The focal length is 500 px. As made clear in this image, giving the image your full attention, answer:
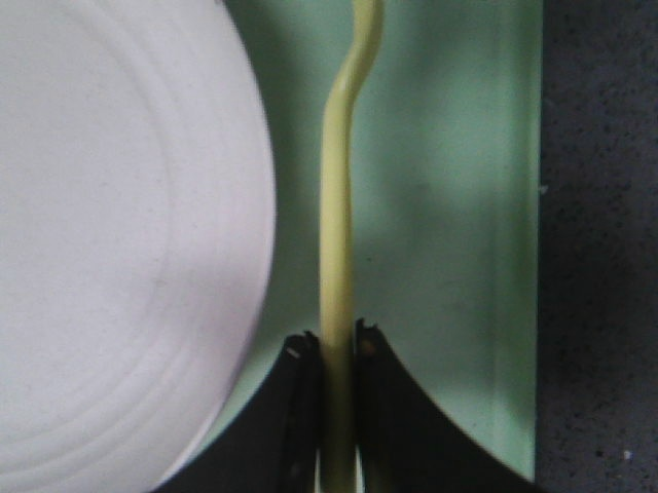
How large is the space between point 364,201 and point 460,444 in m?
0.102

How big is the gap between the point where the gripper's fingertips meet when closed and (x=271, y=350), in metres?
0.057

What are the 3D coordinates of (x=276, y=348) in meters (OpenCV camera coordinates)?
(-0.017, 0.038, 0.169)

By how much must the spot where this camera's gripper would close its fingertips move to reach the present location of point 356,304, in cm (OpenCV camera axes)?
(0.7, -0.9, 5.0)

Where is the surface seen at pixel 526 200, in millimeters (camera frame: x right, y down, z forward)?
(62, -11, 158)

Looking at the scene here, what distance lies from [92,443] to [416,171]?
0.140 metres

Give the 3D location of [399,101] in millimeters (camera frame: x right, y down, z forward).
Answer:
(24, -43, 162)

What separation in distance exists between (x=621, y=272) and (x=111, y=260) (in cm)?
16.6

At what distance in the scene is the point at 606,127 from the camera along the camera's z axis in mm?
162

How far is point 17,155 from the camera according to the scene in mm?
169

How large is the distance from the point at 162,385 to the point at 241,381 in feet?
0.082

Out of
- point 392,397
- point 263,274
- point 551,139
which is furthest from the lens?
point 551,139

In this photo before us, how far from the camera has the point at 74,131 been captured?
0.168 meters

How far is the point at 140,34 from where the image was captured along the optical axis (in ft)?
0.536

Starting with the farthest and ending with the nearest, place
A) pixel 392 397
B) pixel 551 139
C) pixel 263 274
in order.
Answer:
1. pixel 551 139
2. pixel 263 274
3. pixel 392 397

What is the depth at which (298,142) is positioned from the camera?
0.165m

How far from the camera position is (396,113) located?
6.40 inches

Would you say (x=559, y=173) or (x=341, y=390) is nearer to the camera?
(x=341, y=390)

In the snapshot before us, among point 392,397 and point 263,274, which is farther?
point 263,274

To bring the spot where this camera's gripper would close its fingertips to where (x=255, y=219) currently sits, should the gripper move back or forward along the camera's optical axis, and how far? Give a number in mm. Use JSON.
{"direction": "forward", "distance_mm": 29}

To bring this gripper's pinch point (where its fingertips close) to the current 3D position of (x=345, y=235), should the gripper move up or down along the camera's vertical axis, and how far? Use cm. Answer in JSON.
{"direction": "up", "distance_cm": 3.2}

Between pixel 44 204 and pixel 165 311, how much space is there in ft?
0.175

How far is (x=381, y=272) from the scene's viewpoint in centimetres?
16.5

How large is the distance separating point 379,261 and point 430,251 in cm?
1.7

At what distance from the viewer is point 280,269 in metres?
0.168

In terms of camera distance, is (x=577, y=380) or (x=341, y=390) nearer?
(x=341, y=390)

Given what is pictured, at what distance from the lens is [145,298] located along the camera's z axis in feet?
0.557
